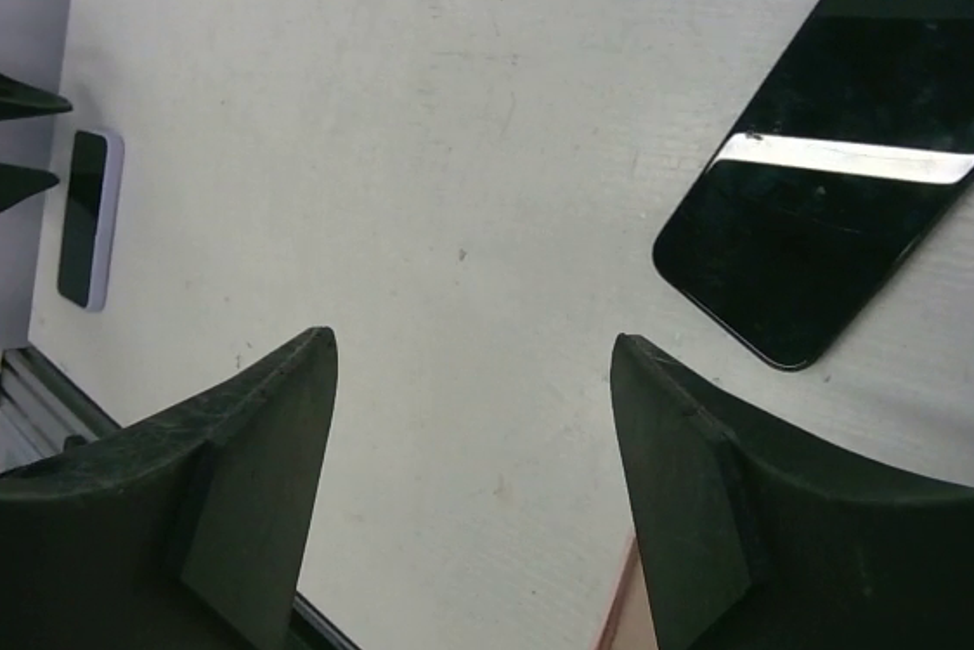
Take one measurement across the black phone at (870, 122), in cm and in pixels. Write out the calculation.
Physical size ≈ 7.0 cm
Opposite edges: (780, 60), (965, 188)
Size in the image = √((965 − 780)² + (188 − 60)²) = 225 px
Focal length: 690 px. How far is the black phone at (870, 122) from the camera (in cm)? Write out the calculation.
Distance from the camera = focal length × physical size / size in the image = 690 × 7.0 / 225 = 21.5 cm
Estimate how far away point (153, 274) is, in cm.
51.3
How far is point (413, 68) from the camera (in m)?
0.348
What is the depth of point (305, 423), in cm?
12.6
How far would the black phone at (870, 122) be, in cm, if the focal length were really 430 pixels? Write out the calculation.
Distance from the camera = focal length × physical size / size in the image = 430 × 7.0 / 225 = 13.4 cm
